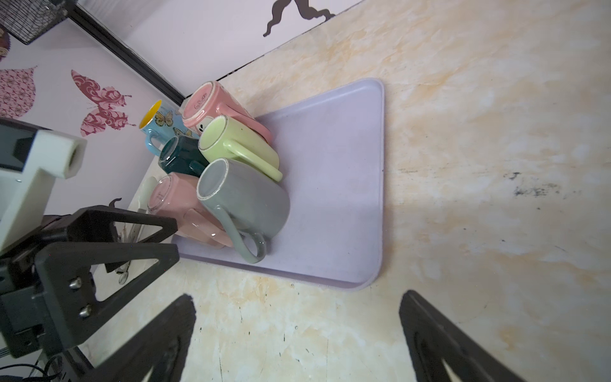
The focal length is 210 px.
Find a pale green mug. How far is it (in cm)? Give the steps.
Location: (228, 139)
Edges: (201, 134), (278, 156)
Size in the image = sqrt((278 - 201)**2 + (156 - 134)**2) = 80 px
Physical size ~ 11.6 cm
Distance from the camera = focal length * physical size / size in the image = 210 * 11.6 / 80 = 30.4 cm
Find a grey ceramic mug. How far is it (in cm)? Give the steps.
Location: (249, 203)
Edges: (201, 175), (276, 234)
Size in the image = sqrt((276 - 201)**2 + (234 - 175)**2) = 95 px
Physical size ~ 11.8 cm
Distance from the camera = focal length * physical size / size in the image = 210 * 11.8 / 95 = 26.1 cm
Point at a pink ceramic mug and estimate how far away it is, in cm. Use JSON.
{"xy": [172, 201], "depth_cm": 27.2}
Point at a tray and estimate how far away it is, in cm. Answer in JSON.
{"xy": [325, 250], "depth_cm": 24.8}
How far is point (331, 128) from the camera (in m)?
0.329
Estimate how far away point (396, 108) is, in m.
0.285
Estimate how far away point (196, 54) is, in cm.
68.6
